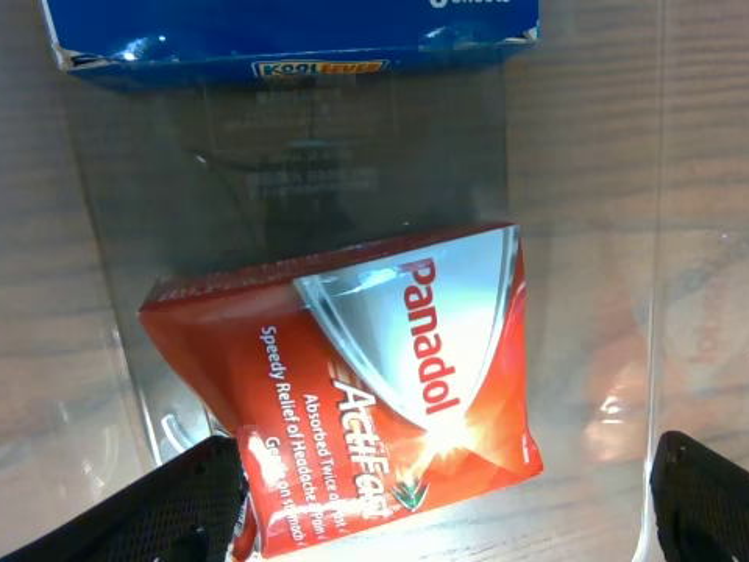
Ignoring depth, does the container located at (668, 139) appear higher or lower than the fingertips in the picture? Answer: higher
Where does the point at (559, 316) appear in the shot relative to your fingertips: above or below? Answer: above
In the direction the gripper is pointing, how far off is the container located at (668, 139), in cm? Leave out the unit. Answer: 9.9
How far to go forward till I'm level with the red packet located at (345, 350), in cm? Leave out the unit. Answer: 2.3
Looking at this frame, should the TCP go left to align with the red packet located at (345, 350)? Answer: yes
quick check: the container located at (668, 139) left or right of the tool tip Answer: right
